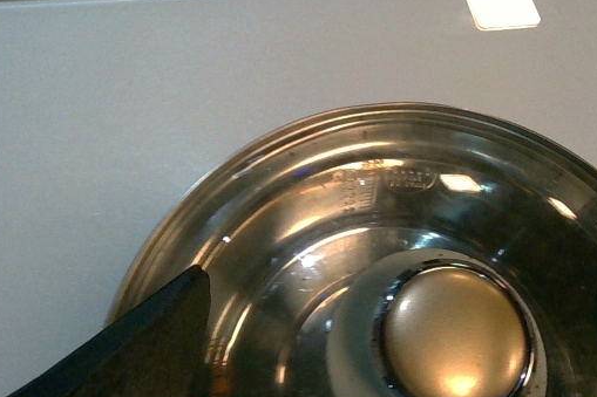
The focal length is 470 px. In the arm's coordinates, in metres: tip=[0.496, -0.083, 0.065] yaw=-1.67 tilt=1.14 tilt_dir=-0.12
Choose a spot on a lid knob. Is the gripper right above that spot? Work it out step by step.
Lid knob: pixel (455, 340)
Spot straight below the gripper: (384, 333)
Gap right in the image: about 0.019 m
Gap up in the image: about -0.001 m
Image right, in the arm's axes = (cos(yaw), sin(yaw)) = (cos(-1.67), sin(-1.67)) = (-0.099, -0.995)
Image up, in the arm's axes = (-sin(yaw), cos(yaw)) = (0.995, -0.099)
Move = gap right * image right + gap up * image up = 0.019 * (-0.099, -0.995) + (-0.001) * (0.995, -0.099) = (-0.003, -0.019) m
Target = tip + move = (0.496, -0.083) + (-0.003, -0.019) = (0.493, -0.102) m
Distance to move = sqrt((-0.003)^2 + (-0.019)^2) = 0.019 m
Lined up (within 0.02 m)? 0.019 < 0.02, so yes
